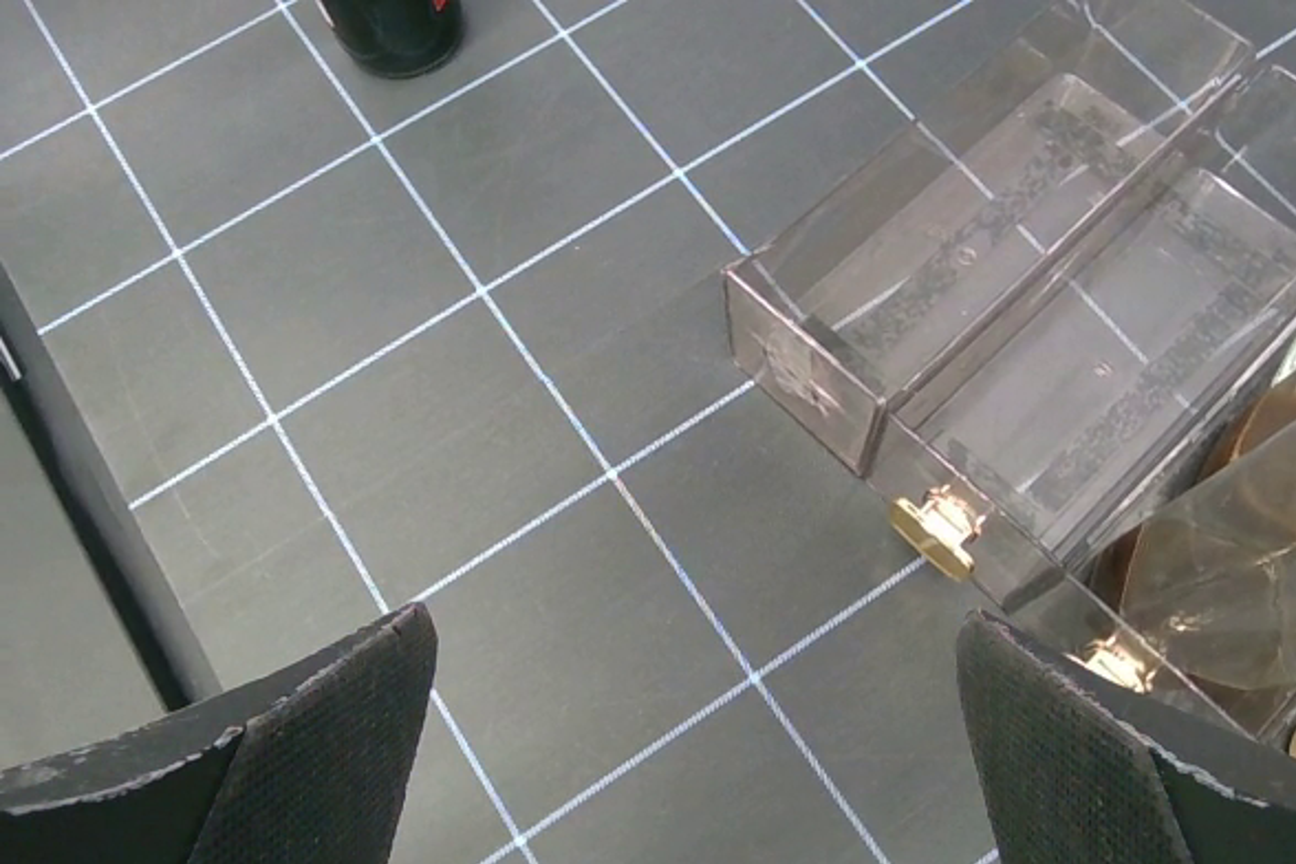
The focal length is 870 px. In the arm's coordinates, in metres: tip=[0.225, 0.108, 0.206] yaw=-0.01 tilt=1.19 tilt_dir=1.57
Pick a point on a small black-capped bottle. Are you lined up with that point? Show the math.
Small black-capped bottle: at (393, 38)
Where the gripper would land if it went straight down: (710, 732)
Error right in the image ≈ -0.151 m
Error up in the image ≈ 0.319 m
Image right, in the arm's axes = (cos(yaw), sin(yaw)) = (cos(-0.01), sin(-0.01)) = (1.000, -0.010)
Image up, in the arm's axes = (-sin(yaw), cos(yaw)) = (0.010, 1.000)
Move = error right × image right + error up × image up = -0.151 × (1.000, -0.010) + 0.319 × (0.010, 1.000) = (-0.148, 0.321) m
Goal = tip + move = (0.225, 0.108) + (-0.148, 0.321) = (0.077, 0.429) m
Distance to move = √((-0.148)² + 0.321²) = 0.353 m
Lined up (within 0.02 m)? 0.353 ≥ 0.02, so no
